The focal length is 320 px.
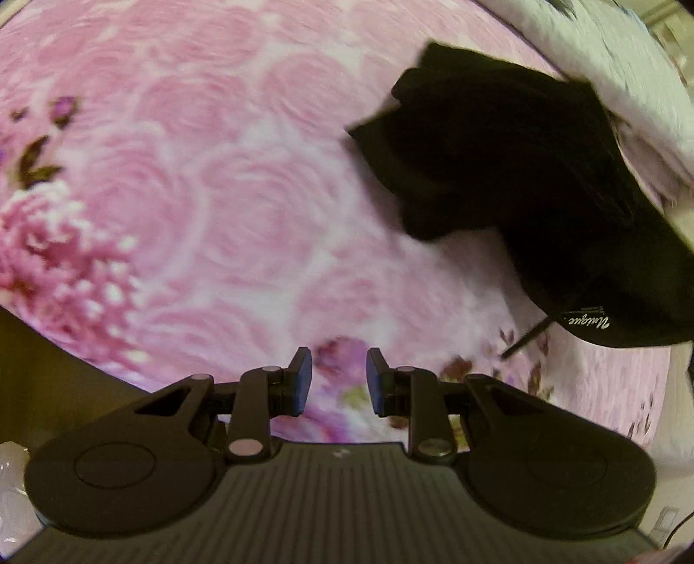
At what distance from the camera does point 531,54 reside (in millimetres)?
519

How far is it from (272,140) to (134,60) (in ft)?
0.660

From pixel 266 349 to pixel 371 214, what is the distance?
6.35 inches

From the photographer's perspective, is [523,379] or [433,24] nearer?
[523,379]

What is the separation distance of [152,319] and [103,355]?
0.059 metres

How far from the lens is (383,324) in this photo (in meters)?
0.293

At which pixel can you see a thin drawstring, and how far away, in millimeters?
(527, 337), 342 millimeters

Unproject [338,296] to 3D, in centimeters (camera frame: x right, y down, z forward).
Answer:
(-0.2, 2.0, 28.3)

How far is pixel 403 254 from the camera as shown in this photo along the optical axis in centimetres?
31.4

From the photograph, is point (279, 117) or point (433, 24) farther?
point (433, 24)

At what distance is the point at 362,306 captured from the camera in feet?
0.951

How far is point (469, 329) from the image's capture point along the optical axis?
1.056ft

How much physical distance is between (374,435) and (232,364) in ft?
0.492

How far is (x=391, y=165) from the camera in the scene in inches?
11.19

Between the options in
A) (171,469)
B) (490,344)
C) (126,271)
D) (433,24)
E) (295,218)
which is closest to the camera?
(171,469)

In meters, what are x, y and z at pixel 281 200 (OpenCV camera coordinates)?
(-0.052, -0.066, 0.279)

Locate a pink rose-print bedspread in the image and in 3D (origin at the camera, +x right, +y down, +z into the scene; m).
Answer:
(208,195), at (-0.112, -0.067, 0.255)

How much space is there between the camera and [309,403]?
263 millimetres

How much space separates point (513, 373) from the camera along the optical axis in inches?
13.31
